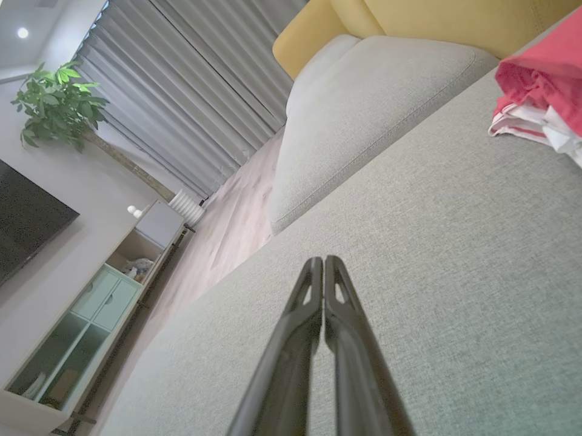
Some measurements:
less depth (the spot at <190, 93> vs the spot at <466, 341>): the spot at <466, 341>
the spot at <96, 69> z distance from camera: 11.4 feet
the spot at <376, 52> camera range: 3.0 feet
